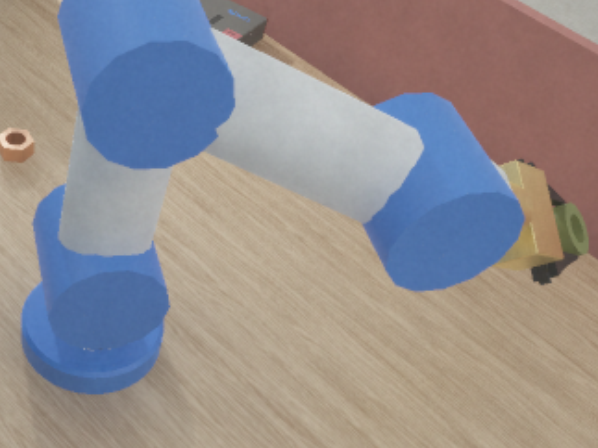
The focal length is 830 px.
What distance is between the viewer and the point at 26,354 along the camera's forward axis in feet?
2.544

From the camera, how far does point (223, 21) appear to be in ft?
4.102

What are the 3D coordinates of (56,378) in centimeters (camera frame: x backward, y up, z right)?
(-75.9, -14.5, -22.9)

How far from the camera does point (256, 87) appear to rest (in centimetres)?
60.3

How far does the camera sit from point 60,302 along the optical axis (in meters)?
0.680

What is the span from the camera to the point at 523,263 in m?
0.834

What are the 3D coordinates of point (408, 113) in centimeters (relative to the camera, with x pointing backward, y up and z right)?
(-68.7, 8.4, 8.2)

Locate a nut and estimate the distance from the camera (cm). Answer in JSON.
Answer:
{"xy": [15, 145], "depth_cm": 100.2}

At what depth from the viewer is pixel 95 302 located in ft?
2.280

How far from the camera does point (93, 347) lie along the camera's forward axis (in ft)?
2.421

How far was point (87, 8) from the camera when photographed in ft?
1.906
